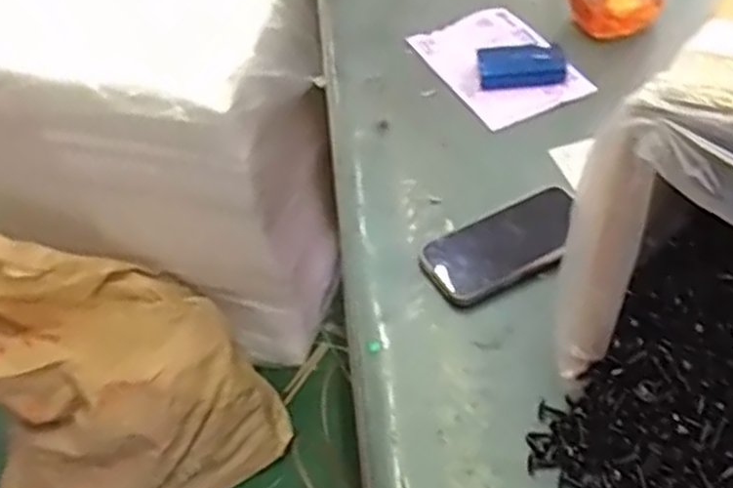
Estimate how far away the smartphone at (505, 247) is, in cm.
66.2
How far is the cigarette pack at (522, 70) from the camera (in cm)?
80.5
